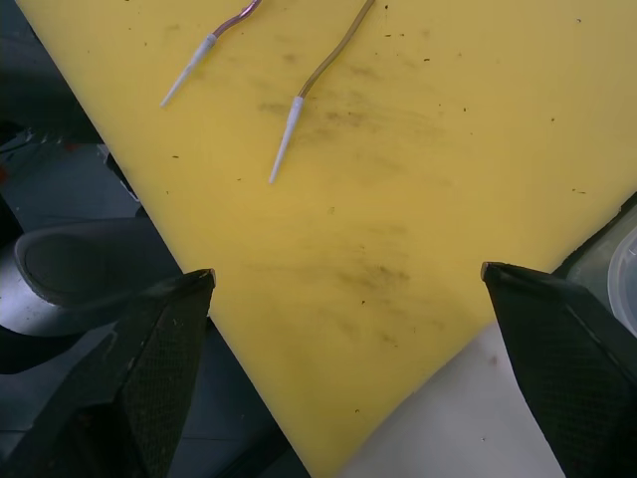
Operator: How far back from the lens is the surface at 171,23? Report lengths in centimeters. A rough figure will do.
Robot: 19 cm
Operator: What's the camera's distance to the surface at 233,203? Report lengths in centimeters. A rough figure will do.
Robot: 17 cm
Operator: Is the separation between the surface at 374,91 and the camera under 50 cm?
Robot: Yes
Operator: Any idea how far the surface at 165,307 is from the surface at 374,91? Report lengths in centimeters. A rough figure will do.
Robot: 15 cm
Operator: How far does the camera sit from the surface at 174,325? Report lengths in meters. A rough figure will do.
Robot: 0.08 m
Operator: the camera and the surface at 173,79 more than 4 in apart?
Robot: Yes
